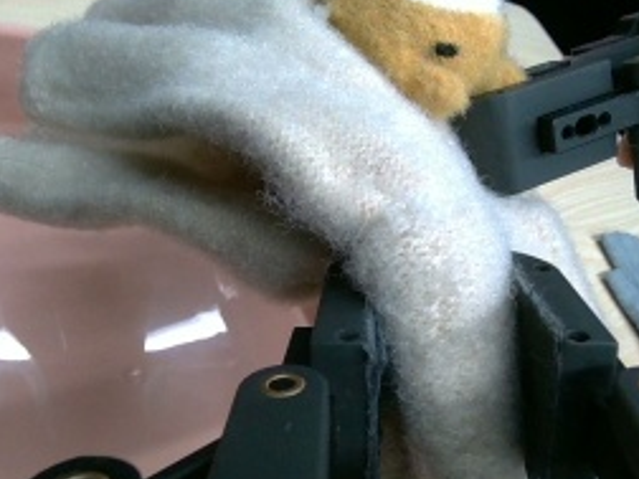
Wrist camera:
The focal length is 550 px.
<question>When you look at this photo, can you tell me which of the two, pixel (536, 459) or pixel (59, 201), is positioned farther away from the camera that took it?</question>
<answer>pixel (59, 201)</answer>
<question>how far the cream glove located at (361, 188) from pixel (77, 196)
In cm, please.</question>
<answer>5.4 cm</answer>
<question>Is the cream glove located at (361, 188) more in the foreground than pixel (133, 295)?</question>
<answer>yes</answer>
